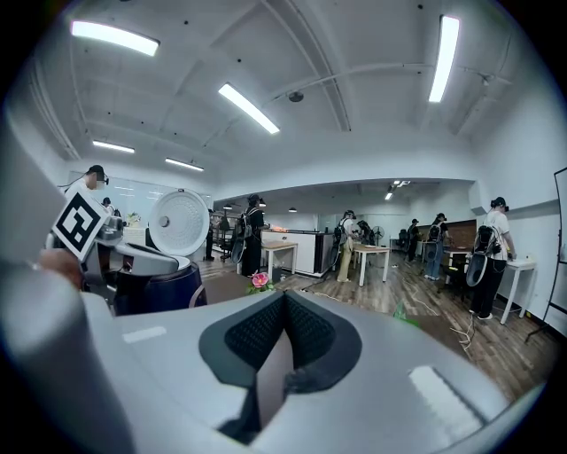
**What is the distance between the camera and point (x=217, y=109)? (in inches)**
Somewhere near 90.6 in.

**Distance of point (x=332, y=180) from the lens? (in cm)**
271.0 cm, roughly.

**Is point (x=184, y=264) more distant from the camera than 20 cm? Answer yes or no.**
Yes

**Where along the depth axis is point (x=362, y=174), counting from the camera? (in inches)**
Close to 93.4 in.

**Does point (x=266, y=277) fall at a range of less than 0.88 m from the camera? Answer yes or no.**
Yes

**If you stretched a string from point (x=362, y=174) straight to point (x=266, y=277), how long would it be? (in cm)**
Estimated: 273.5 cm.

